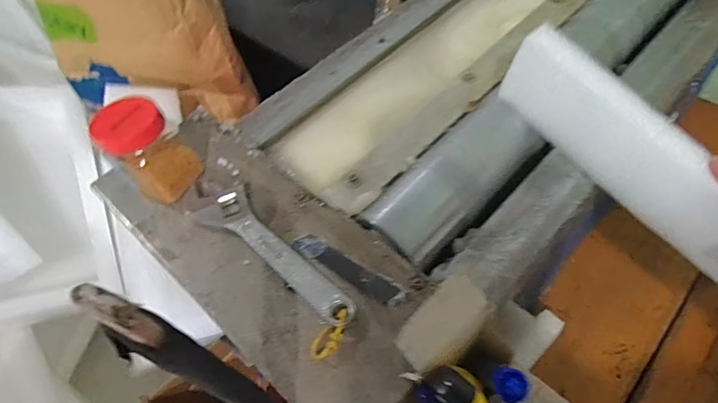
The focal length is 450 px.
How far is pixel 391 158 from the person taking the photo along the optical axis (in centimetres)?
43.4

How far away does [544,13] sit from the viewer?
1.749 feet

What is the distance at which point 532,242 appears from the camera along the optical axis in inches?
15.42

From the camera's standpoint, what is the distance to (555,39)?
36.4 cm

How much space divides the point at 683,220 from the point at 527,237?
0.128m

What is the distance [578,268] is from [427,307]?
44.7 cm

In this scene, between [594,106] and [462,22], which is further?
[462,22]

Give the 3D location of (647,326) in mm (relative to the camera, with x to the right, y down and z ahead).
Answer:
(392, 170, 561)

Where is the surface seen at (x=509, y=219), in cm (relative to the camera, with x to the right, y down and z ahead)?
(14.2, 1.7, 40.7)

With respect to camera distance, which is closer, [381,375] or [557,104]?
[381,375]

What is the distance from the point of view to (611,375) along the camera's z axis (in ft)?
1.734

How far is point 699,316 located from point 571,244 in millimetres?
185

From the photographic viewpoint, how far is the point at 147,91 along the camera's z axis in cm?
76.2

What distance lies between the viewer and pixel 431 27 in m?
0.584

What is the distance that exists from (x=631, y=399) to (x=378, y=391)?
418mm

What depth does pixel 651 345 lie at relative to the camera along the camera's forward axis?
54.7cm

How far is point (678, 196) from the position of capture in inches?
13.44

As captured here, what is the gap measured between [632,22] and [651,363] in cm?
42.3

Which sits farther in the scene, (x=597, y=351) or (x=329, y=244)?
(x=597, y=351)

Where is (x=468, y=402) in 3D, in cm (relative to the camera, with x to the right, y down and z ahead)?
(6.5, 11.9, 25.2)

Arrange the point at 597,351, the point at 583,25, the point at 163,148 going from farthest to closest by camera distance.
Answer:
1. the point at 597,351
2. the point at 583,25
3. the point at 163,148

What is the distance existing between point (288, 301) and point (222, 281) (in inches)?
2.35

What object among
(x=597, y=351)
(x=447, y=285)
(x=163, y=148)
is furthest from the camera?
(x=597, y=351)
